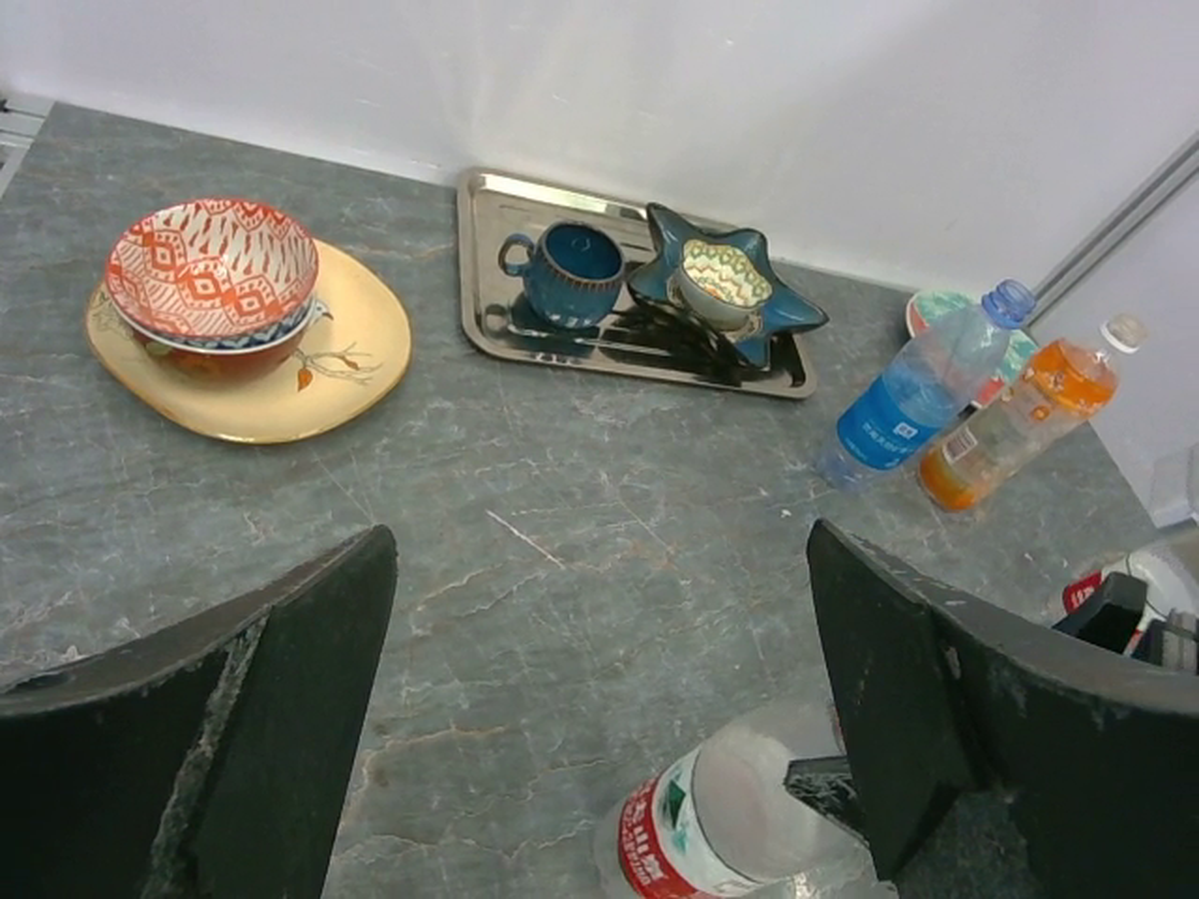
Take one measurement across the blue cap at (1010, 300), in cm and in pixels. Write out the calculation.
Physical size ≈ 3.2 cm
Edges: (992, 319), (1025, 286)
Size in pixels = √((1025 - 992)² + (319 - 286)²) = 47 px
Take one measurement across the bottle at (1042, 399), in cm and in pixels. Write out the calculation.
Physical size ≈ 21.9 cm
Edges: (925, 490), (1142, 324)
Size in pixels = √((1142 - 925)² + (490 - 324)²) = 273 px
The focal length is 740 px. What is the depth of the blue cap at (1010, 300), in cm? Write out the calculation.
Depth = focal length · physical size / size in pixels = 740 · 3.2 / 47 = 50.4 cm
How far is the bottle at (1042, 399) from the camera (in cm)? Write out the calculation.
Depth = focal length · physical size / size in pixels = 740 · 21.9 / 273 = 59.4 cm
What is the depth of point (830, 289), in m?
0.857
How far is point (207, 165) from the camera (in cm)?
61.8
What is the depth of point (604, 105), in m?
0.705
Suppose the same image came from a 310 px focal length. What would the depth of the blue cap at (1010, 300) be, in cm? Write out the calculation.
Depth = focal length · physical size / size in pixels = 310 · 3.2 / 47 = 21.1 cm
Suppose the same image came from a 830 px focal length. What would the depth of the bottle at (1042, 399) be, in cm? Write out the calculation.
Depth = focal length · physical size / size in pixels = 830 · 21.9 / 273 = 66.6 cm
